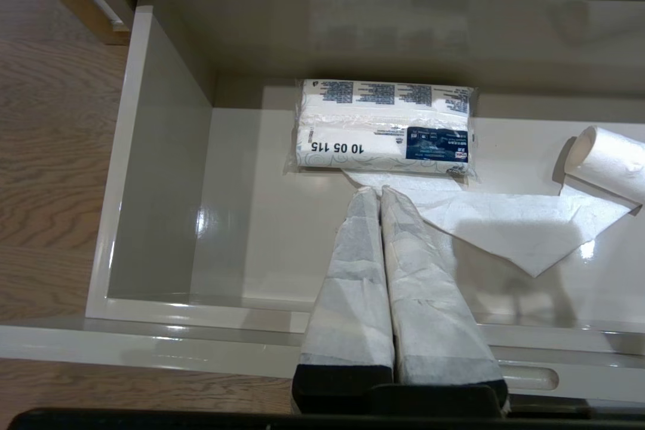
How long is the tissue pack in reality, in mm? Answer in a sentence. The maximum extent of the tissue pack is roughly 194 mm.
Compared to 70 mm, is the tissue pack wider? True or false? True
